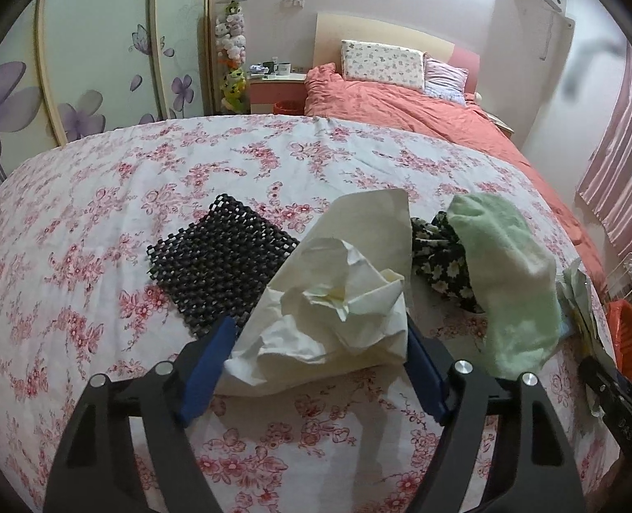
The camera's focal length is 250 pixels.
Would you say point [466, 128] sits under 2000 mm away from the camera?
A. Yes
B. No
A. Yes
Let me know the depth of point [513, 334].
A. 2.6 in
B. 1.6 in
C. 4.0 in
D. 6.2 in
C. 4.0 in
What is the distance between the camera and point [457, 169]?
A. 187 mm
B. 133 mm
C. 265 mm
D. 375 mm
C. 265 mm
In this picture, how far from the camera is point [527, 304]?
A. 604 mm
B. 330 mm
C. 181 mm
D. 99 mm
D. 99 mm
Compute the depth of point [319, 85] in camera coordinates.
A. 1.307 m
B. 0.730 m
A. 1.307 m
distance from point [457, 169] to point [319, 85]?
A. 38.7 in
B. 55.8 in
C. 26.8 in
B. 55.8 in
